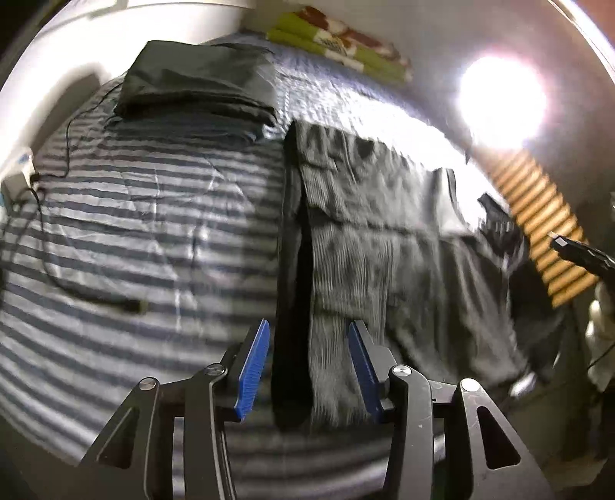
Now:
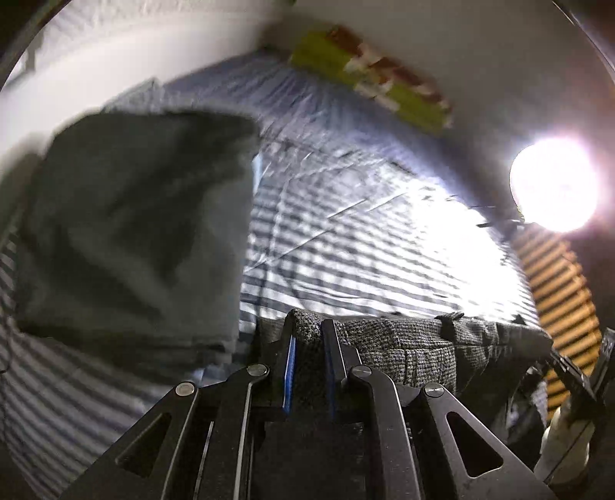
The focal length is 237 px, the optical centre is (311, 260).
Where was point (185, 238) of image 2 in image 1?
[247, 76]
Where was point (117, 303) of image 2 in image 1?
[212, 87]
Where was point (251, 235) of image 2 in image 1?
hidden
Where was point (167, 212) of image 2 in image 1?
[234, 69]
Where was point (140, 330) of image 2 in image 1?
[228, 93]
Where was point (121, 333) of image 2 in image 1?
[215, 95]
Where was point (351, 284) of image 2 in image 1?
hidden
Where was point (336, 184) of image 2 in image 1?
[320, 94]
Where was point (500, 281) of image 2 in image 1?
[466, 171]
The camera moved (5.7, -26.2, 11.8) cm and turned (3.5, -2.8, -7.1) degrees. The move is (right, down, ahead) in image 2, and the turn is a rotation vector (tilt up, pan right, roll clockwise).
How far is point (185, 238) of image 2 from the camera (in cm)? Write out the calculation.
Same point in image 1: (247, 76)
Lens distortion: too large to triangulate
Estimated depth ~ 18.2 cm
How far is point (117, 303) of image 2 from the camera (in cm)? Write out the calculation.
Same point in image 1: (212, 87)
Lens distortion: too large to triangulate
Estimated depth ~ 13.3 cm
